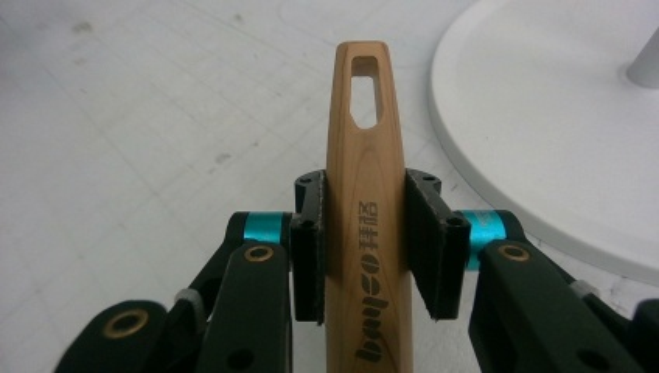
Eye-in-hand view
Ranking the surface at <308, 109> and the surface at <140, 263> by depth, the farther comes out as the surface at <308, 109>.
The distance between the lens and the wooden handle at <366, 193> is 9.1 centimetres.
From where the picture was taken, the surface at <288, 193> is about 17.4 centimetres away.
